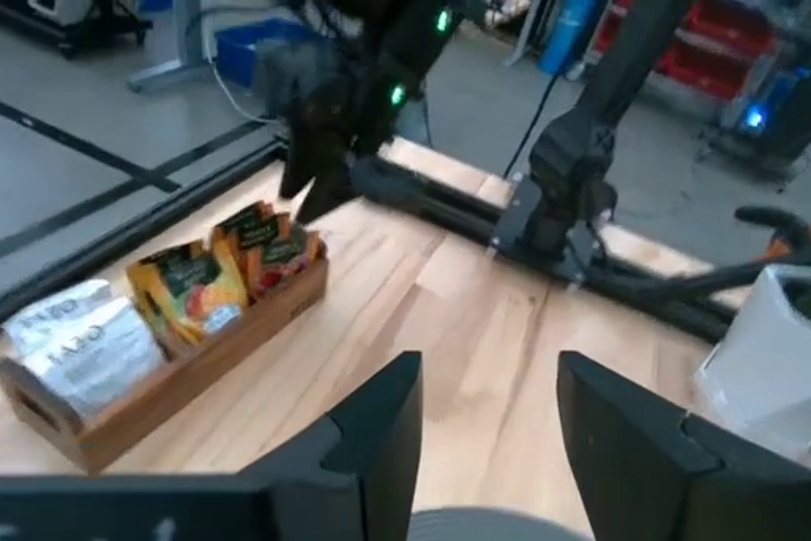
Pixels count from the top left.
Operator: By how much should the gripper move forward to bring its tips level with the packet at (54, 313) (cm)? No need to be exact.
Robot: Approximately 21 cm.
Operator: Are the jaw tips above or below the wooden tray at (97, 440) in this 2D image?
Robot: Above.
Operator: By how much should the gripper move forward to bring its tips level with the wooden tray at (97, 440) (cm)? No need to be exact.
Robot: Approximately 17 cm.
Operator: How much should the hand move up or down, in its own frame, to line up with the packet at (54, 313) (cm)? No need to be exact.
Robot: 7 cm down.
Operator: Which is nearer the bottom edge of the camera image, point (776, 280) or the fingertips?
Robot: The fingertips.
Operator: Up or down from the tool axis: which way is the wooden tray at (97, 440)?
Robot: Down.
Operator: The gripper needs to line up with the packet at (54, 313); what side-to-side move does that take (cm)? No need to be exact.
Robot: 27 cm left.
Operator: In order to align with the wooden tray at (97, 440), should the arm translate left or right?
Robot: Left.
